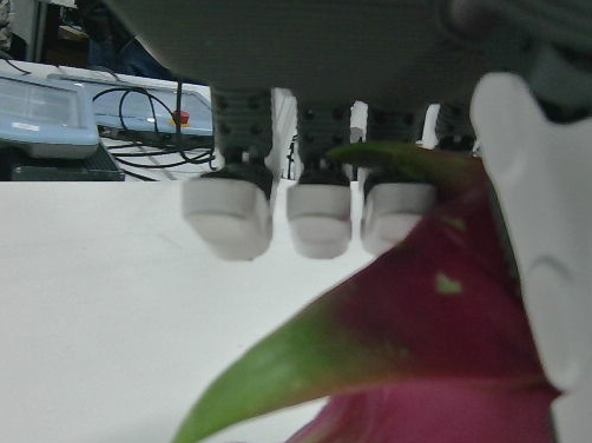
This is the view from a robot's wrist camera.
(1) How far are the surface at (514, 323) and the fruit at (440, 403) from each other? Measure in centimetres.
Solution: approx. 2.6 centimetres
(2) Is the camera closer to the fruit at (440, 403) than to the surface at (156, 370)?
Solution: yes
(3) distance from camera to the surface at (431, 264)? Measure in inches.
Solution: approx. 4.2 inches
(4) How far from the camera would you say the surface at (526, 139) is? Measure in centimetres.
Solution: approx. 7.5 centimetres
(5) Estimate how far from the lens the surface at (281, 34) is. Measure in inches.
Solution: approx. 3.3 inches
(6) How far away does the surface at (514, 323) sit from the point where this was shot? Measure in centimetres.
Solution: approx. 9.6 centimetres
